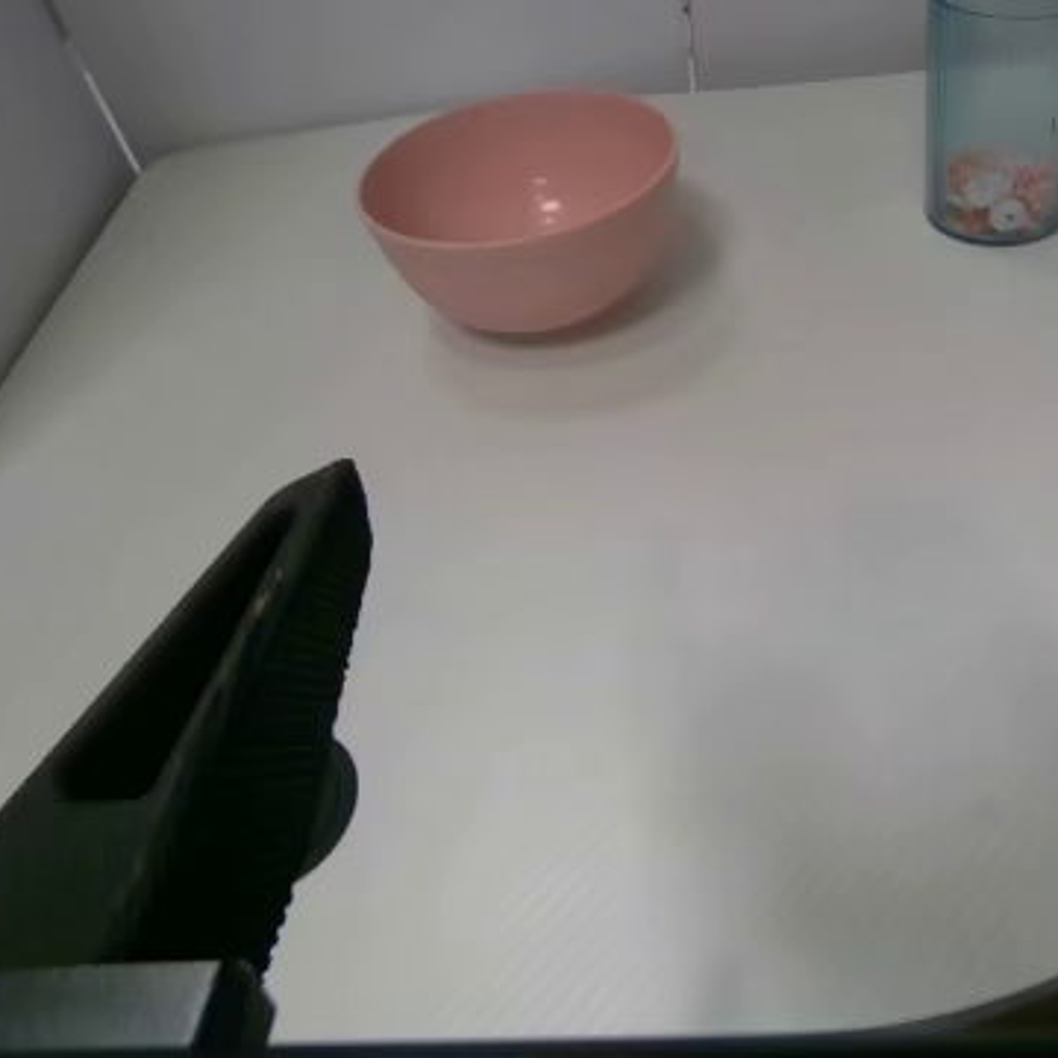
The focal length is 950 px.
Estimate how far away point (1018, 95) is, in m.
0.404
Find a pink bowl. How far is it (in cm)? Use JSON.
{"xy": [518, 192], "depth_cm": 49.9}
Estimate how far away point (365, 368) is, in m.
0.460
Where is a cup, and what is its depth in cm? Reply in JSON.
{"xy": [1021, 54], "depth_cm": 39.1}
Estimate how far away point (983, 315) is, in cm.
42.5
